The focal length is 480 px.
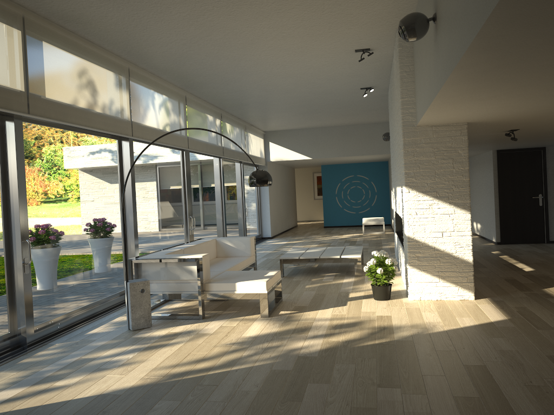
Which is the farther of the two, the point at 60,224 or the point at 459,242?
the point at 459,242

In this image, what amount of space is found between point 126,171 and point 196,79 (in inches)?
76.0

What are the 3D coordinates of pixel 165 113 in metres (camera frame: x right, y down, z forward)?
(-1.66, -1.31, 7.16)

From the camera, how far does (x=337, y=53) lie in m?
6.19

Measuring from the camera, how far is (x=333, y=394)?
3.01 m

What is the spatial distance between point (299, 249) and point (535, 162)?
5.36 metres

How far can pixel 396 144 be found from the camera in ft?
21.9

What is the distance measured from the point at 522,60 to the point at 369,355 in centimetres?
231

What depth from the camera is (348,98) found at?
9284 millimetres

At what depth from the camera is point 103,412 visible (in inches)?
115

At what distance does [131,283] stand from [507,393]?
336cm

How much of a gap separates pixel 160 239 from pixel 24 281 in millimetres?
2726

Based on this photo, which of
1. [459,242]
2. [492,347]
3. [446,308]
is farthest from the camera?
[459,242]

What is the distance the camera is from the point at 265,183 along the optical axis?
5495 mm

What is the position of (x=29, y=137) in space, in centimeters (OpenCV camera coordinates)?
(-233, -60, 451)

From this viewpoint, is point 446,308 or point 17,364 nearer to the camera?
point 17,364

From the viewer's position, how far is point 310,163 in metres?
15.4

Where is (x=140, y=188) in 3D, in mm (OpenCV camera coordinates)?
(-1827, -167, 6415)

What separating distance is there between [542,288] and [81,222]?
5366 millimetres

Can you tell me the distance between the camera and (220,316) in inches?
201

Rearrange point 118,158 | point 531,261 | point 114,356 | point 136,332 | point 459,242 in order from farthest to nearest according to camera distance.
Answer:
point 531,261 > point 118,158 > point 459,242 > point 136,332 > point 114,356

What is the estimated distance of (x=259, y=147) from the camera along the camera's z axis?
42.7ft

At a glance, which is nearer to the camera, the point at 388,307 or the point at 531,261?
the point at 388,307
